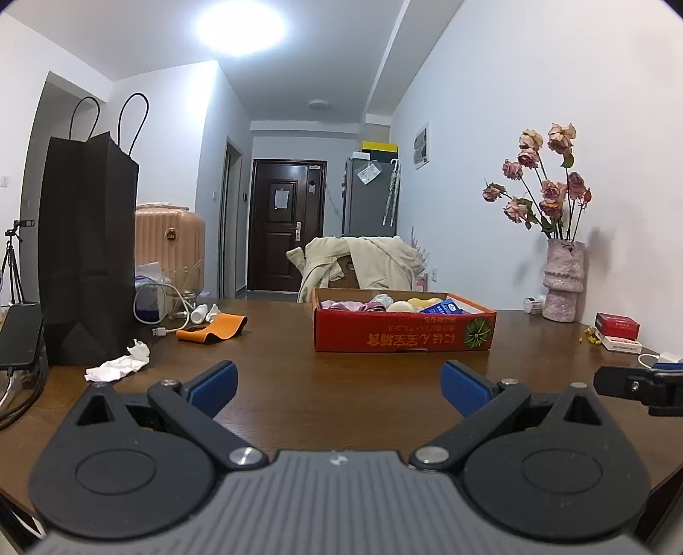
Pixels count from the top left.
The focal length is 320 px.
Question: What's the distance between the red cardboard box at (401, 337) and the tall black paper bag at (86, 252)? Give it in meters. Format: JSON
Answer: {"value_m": 0.49}

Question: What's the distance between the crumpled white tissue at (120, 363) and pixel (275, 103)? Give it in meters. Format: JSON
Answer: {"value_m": 4.19}

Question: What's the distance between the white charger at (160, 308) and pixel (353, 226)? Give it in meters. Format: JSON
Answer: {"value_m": 2.80}

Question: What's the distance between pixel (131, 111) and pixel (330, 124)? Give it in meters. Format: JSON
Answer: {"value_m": 2.89}

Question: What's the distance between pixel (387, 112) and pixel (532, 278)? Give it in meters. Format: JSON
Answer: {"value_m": 3.20}

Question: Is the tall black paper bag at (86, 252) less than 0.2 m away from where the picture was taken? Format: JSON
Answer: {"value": false}

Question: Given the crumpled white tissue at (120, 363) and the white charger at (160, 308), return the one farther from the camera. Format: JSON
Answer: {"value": "white charger"}

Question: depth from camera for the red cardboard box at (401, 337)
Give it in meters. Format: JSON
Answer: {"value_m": 0.51}

